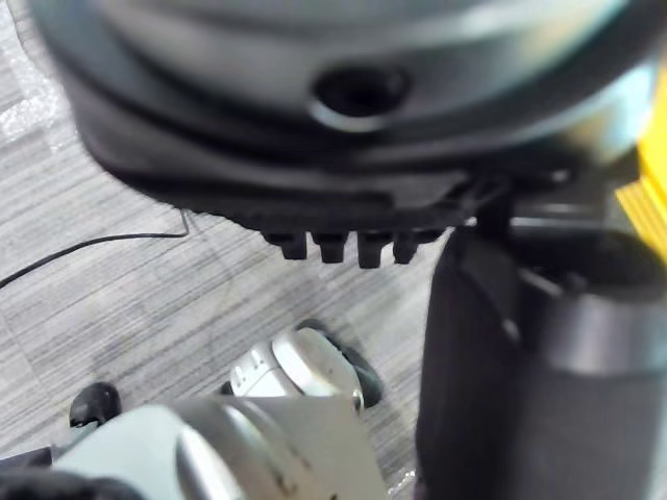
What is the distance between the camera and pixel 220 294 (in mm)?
592

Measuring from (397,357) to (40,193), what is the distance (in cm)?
74.3

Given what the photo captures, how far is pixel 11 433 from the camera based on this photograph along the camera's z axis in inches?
21.49

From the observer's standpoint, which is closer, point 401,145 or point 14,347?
point 401,145

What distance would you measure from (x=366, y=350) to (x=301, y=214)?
581 mm

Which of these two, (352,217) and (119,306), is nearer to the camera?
(352,217)

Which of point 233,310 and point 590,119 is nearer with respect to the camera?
point 590,119

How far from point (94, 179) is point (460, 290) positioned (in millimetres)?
734

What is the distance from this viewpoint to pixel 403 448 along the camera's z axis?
62.5 cm

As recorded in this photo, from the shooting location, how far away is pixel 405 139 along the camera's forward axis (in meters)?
0.044

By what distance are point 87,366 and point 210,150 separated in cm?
71.8

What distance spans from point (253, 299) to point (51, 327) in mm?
364

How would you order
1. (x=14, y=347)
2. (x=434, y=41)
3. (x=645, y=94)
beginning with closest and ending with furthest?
1. (x=434, y=41)
2. (x=645, y=94)
3. (x=14, y=347)

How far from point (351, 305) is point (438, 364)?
55.7cm

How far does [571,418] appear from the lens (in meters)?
0.042

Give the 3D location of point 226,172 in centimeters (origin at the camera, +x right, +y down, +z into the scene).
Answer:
(-1.9, -1.5, 4.9)

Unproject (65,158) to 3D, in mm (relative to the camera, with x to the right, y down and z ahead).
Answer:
(-523, -201, 567)

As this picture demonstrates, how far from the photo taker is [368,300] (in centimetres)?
61.7

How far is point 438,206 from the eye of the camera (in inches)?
2.35

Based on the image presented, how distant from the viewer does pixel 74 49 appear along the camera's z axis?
0.038 meters

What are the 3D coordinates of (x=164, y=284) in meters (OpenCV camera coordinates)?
(-0.345, 0.033, 0.583)

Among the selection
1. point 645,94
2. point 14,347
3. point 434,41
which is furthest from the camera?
point 14,347

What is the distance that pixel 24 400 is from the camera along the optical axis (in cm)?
55.1
